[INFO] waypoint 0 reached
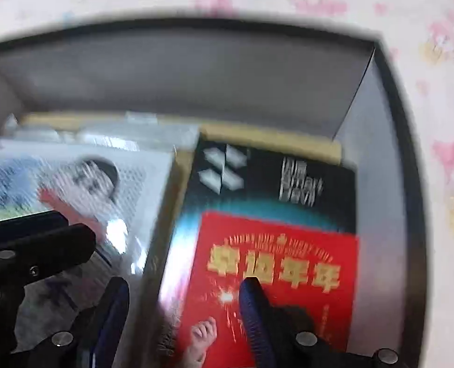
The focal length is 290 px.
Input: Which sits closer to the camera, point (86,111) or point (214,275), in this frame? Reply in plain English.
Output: Point (214,275), I think.
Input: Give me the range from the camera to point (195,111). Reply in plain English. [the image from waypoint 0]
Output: About 211 mm from the camera.
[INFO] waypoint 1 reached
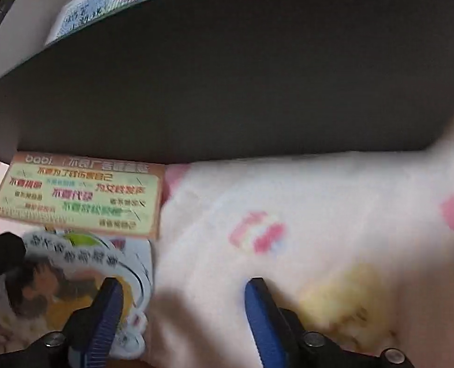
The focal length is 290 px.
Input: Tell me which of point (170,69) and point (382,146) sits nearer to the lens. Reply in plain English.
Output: Going with point (170,69).
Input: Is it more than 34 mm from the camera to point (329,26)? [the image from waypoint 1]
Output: yes
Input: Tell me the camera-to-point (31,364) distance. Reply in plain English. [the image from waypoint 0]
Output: Its depth is about 50 mm.
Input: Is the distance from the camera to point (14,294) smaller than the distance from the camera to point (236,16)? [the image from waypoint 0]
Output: yes
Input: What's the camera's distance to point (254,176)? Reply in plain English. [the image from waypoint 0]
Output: Roughly 162 mm.
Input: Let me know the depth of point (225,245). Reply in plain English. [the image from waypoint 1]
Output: Maybe 132 mm.
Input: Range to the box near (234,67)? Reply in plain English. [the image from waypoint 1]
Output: Depth: 96 mm.
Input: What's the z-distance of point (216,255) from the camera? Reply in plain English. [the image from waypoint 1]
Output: Estimated at 131 mm.
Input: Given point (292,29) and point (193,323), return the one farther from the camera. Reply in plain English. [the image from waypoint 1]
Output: The farther one is point (193,323).
